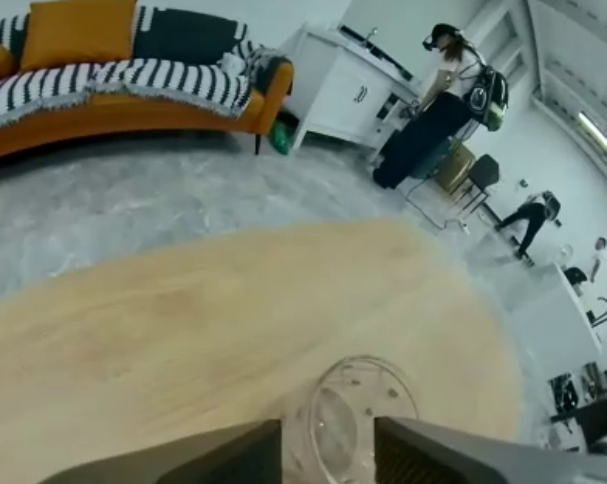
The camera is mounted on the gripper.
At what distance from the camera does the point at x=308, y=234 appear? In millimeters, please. The depth is 349 mm.
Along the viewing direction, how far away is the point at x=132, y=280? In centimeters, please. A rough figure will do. The point at x=132, y=280 sits about 20 cm away.
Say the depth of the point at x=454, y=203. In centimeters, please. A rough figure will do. Estimated at 304 cm.
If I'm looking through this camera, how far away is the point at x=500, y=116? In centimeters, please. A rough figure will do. That's 121 cm.
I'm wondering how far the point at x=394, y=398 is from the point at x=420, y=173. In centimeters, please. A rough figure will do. Roughly 286 cm in a straight line.
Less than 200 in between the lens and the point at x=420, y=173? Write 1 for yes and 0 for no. 1
